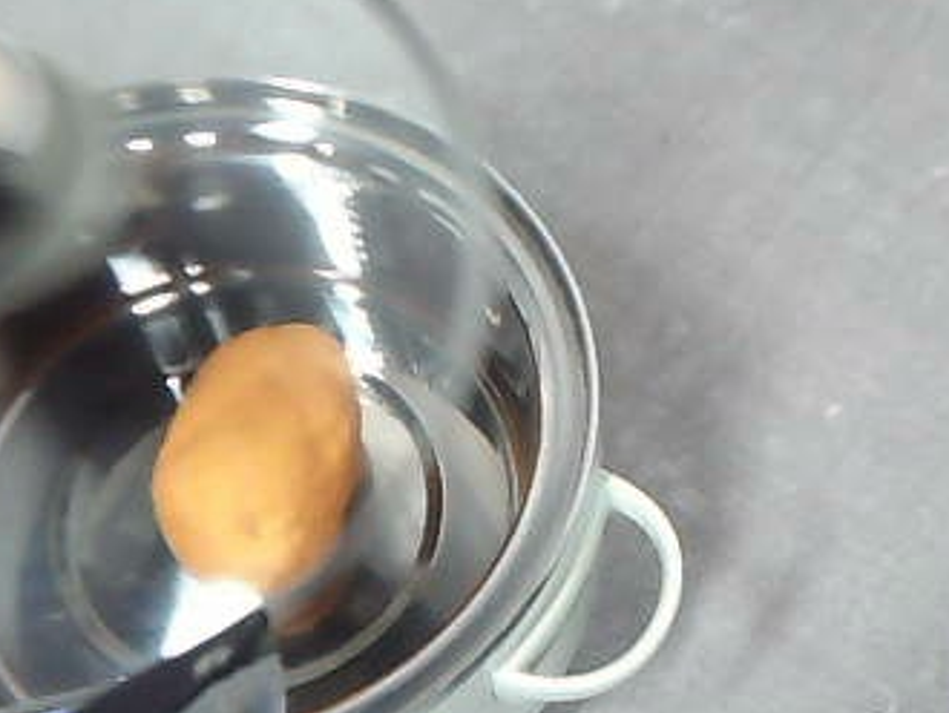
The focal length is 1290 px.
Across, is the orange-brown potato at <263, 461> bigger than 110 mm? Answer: No
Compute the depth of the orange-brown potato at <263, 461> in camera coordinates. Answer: Around 404 mm
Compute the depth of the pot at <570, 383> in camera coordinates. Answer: Around 392 mm
